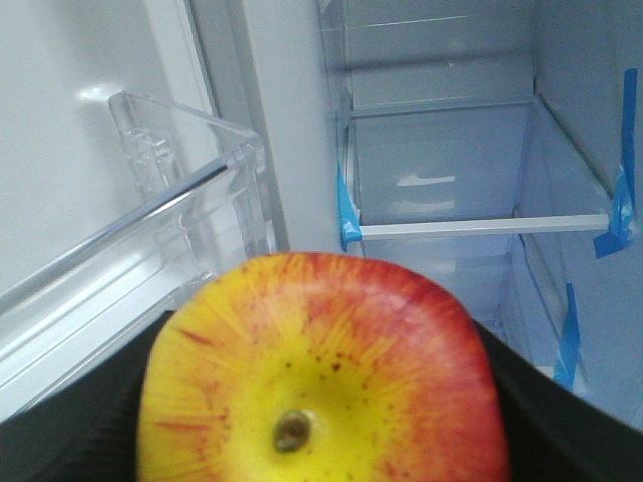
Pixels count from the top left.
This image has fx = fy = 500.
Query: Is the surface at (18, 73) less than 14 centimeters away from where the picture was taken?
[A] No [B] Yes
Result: A
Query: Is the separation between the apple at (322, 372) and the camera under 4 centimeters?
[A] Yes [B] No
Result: B
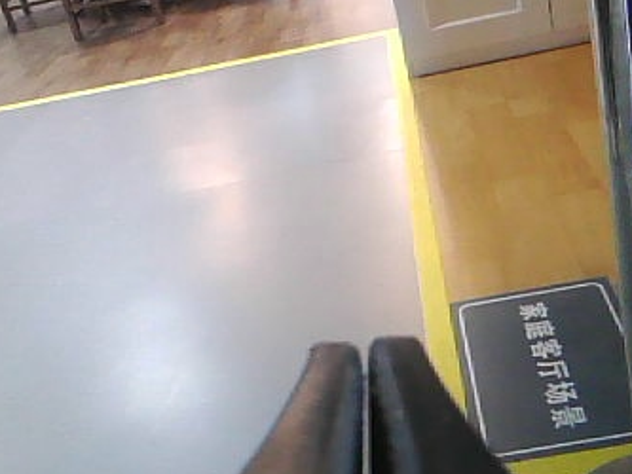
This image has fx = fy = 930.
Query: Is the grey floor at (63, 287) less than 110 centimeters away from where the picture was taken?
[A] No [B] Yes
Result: A
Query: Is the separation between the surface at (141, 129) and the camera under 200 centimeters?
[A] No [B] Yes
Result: A
